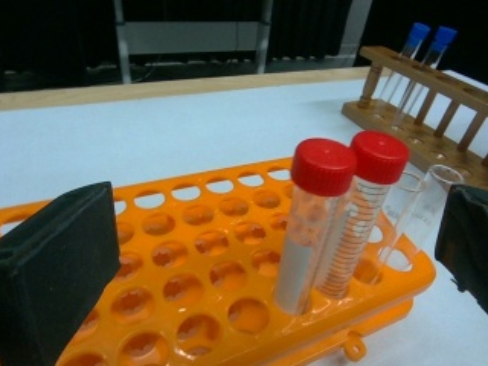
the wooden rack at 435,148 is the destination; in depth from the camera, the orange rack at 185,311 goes farther
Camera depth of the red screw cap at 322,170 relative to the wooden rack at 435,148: closer.
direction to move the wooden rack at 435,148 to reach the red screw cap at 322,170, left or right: left
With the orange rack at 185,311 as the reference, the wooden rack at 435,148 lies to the right in the picture.
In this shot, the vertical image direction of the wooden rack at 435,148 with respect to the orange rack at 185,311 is up.
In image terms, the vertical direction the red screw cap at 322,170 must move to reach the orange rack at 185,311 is down.
